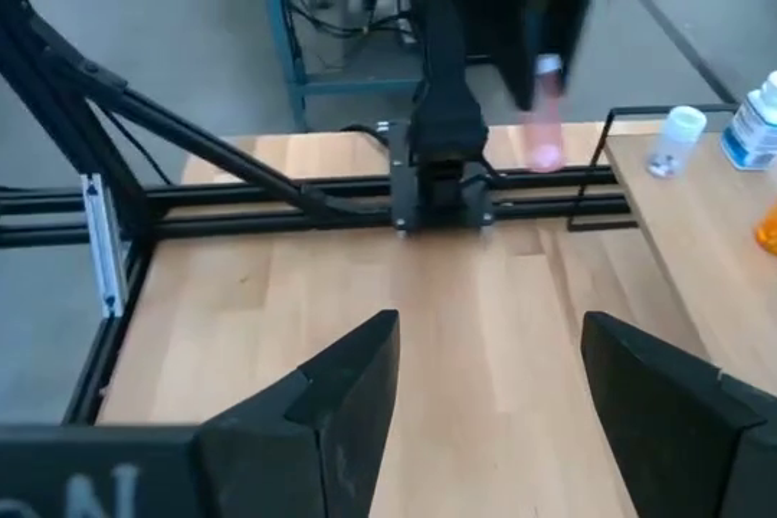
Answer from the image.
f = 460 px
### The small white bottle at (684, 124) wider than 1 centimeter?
Yes.

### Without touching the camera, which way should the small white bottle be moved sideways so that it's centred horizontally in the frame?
Left.

